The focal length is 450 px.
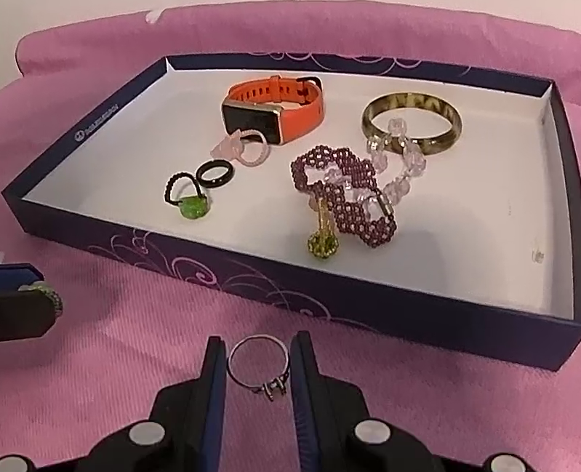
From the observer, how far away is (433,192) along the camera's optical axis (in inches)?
8.73

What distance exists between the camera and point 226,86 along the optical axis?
0.329m

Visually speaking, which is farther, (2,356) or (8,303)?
(2,356)

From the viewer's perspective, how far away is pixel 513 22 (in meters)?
0.291

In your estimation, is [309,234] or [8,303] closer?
[8,303]

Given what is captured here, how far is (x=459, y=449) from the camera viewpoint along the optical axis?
0.427 ft

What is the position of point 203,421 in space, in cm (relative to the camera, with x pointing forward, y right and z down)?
(8.2, -1.7, 3.7)

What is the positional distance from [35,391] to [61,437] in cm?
2.9

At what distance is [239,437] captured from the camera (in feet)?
0.475

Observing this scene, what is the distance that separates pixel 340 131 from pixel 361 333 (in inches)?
5.65

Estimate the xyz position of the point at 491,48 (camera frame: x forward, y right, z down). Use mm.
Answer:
(301, 159, -145)

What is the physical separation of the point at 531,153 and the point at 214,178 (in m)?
0.188

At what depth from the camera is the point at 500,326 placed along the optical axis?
13.7cm

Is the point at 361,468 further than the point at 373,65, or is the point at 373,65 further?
the point at 373,65

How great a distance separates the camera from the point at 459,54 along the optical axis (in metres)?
0.316

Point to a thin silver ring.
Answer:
(258, 366)

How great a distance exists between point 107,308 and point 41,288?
0.051m

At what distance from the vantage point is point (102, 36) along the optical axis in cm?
45.5
